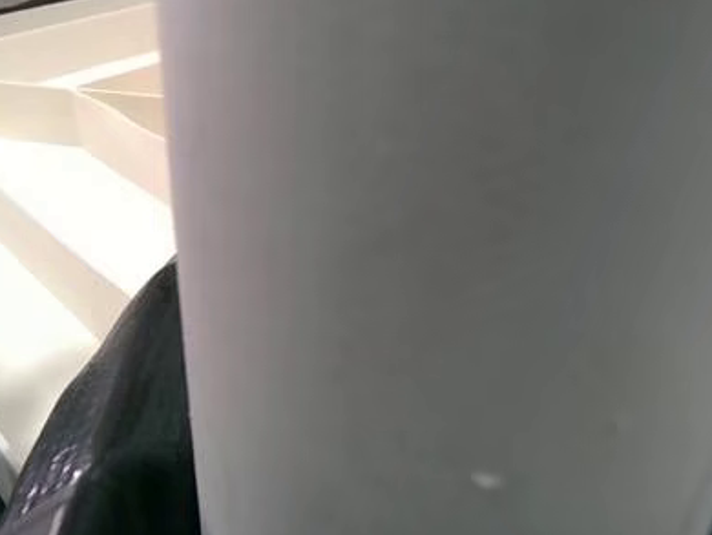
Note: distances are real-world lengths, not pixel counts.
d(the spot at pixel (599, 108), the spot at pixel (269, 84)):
22 mm.
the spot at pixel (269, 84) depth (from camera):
50 mm.
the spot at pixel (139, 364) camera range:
66 mm.
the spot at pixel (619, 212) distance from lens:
51 mm.
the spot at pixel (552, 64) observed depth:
46 mm.
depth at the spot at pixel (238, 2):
48 mm.
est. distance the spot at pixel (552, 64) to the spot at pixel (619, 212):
12 mm.
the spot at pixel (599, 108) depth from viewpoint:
47 mm.
